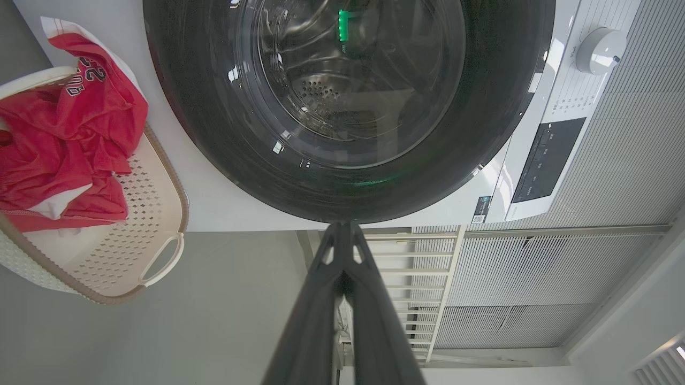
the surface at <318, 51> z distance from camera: 37.7 cm
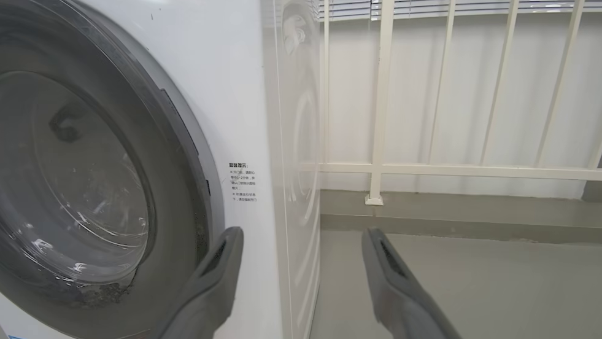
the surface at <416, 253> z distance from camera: 101.1 cm
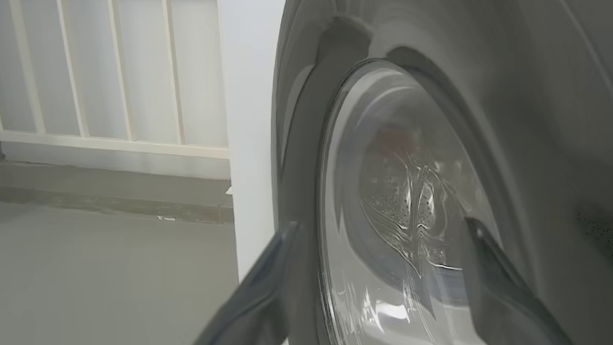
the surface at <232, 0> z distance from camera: 43.3 cm
